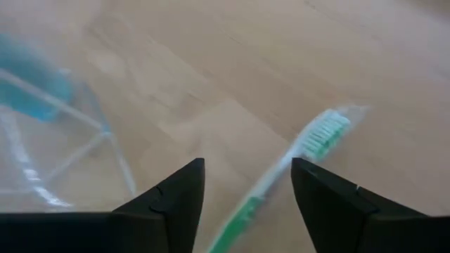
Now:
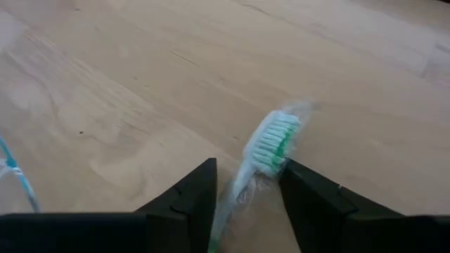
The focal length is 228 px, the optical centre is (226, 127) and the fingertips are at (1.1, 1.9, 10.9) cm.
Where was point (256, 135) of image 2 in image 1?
[310, 127]
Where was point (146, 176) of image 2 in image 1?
[204, 138]
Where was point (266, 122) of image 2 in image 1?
[321, 118]
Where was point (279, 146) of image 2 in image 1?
[328, 140]
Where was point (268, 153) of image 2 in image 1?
[317, 144]
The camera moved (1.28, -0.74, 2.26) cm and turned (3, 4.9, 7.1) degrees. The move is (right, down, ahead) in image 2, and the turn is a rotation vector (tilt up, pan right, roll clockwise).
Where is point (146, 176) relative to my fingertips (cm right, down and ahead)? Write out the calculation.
Same point in image 1: (204, 138)
Lens distortion: small
With the camera's turn undone = (204, 138) rotated by (-3, -4.9, -7.1) degrees = (186, 154)
Disparity in x = 186 - 146 = 40 px
Pixels from centre = 186 - 226 = -40 px
Depth = (focal length * move right - pixels from centre * move ahead) / disparity = (228 * 1.28 - (-40) * 2.26) / 40 = (291.84 - (-90.4)) / 40 = 382.24 / 40 = 9.6 cm
Right of the camera = (x - centre x) * depth / focal length = (146 - 226) * 9.6 / 228 = -3.4 cm
Down from the camera = (y - centre y) * depth / focal length = (176 - 127) * 9.6 / 228 = 2.1 cm
From the fingertips = (right, down, depth) - fingertips = (-3.4, 2.1, 9.6) - (1.1, 1.9, 10.9) = (-4.5, 0.2, -1.3) cm
Would the fingertips close on that exact spot? maybe
